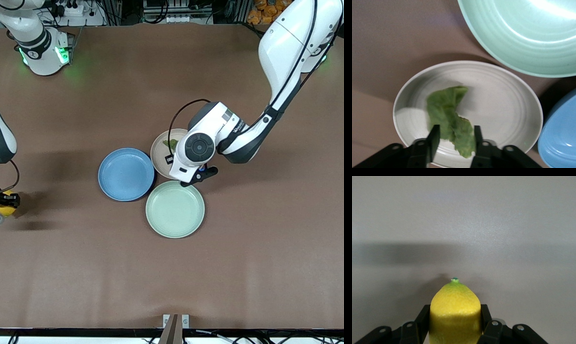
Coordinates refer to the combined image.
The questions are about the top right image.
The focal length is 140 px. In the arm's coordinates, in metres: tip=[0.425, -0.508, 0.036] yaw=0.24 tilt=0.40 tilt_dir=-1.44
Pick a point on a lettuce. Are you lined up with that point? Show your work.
Lettuce: pixel (451, 121)
Spot straight below the gripper: (457, 131)
Offset right in the image ≈ -0.007 m
Offset up in the image ≈ 0.014 m
Image right, in the arm's axes = (cos(yaw), sin(yaw)) = (cos(0.24), sin(0.24)) = (0.971, 0.238)
Image up, in the arm's axes = (-sin(yaw), cos(yaw)) = (-0.238, 0.971)
Move = offset right × image right + offset up × image up = -0.007 × (0.971, 0.238) + 0.014 × (-0.238, 0.971) = (-0.010, 0.012) m
New position = tip + move = (0.425, -0.508) + (-0.010, 0.012) = (0.415, -0.496) m
Length of the move = √((-0.010)² + 0.012²) = 0.016 m
Lined up (within 0.02 m)? 0.016 < 0.02, so yes
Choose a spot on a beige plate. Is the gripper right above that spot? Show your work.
Beige plate: pixel (506, 101)
Spot straight below the gripper: (457, 131)
Offset right in the image ≈ 0.063 m
Offset up in the image ≈ 0.030 m
Image right, in the arm's axes = (cos(yaw), sin(yaw)) = (cos(0.24), sin(0.24)) = (0.971, 0.238)
Image up, in the arm's axes = (-sin(yaw), cos(yaw)) = (-0.238, 0.971)
Move = offset right × image right + offset up × image up = 0.063 × (0.971, 0.238) + 0.030 × (-0.238, 0.971) = (0.054, 0.044) m
New position = tip + move = (0.425, -0.508) + (0.054, 0.044) = (0.479, -0.464) m
Length of the move = √(0.054² + 0.044²) = 0.070 m
Lined up (within 0.02 m)? 0.070 ≥ 0.02, so no
